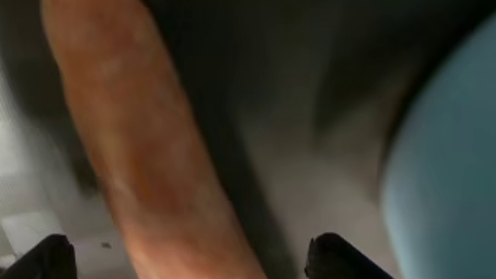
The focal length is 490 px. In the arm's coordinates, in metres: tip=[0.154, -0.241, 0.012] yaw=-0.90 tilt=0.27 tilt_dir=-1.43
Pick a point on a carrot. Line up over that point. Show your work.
Carrot: pixel (139, 130)
Going straight down, the gripper lands at: (182, 260)
Offset right in the image: about -0.006 m
Offset up in the image: about 0.031 m
Image right, in the arm's axes = (cos(yaw), sin(yaw)) = (cos(-0.90), sin(-0.90)) = (0.622, -0.783)
Image up, in the arm's axes = (-sin(yaw), cos(yaw)) = (0.783, 0.622)
Move = offset right * image right + offset up * image up = -0.006 * (0.622, -0.783) + 0.031 * (0.783, 0.622) = (0.021, 0.024) m
Goal = tip + move = (0.154, -0.241) + (0.021, 0.024) = (0.175, -0.217) m
Distance to move = sqrt(0.021^2 + 0.024^2) = 0.032 m
Already lined up (within 0.02 m)? 0.032 >= 0.02, so no
